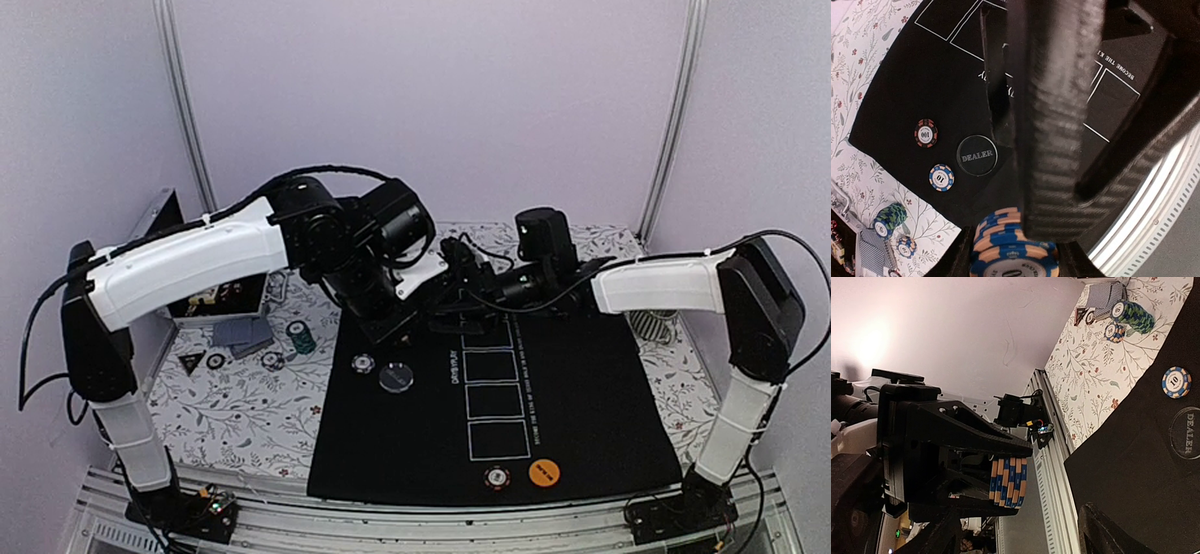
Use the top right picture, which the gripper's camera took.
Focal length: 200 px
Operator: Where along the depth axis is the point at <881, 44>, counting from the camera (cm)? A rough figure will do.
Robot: 29 cm
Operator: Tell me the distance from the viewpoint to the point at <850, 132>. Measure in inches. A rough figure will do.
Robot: 12 in
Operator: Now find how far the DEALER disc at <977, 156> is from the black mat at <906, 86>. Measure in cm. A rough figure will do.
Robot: 16 cm
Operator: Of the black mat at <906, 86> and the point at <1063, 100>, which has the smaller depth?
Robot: the point at <1063, 100>
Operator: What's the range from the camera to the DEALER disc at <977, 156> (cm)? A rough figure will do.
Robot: 28 cm
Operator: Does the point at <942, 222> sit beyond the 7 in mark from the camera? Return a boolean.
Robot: true
